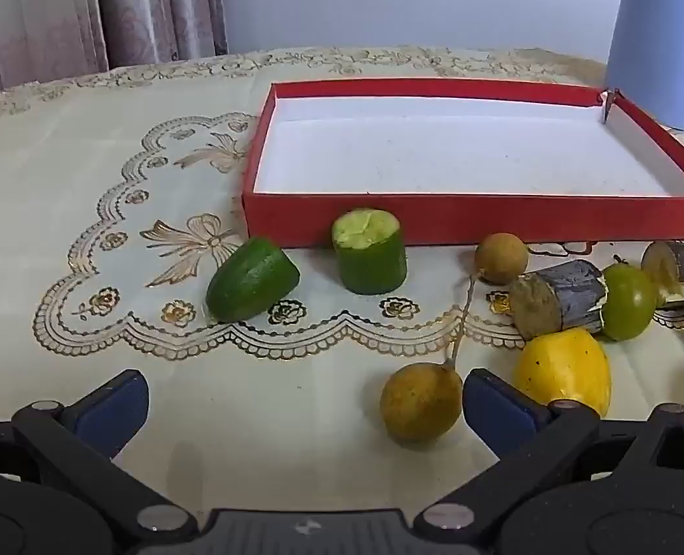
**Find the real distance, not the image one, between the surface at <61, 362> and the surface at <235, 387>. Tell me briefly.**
Around 8.8 cm, point to point.

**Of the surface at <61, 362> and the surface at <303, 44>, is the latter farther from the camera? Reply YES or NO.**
YES

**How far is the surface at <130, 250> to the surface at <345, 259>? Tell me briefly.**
Approximately 13.2 cm.

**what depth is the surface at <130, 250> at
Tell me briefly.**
26.8 cm from the camera.

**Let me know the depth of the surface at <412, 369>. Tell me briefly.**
Maybe 17.6 cm.

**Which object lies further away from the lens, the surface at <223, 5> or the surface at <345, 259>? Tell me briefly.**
the surface at <223, 5>

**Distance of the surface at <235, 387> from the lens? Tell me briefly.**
19.6 cm, roughly.

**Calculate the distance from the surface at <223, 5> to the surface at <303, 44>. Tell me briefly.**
About 26.7 cm.

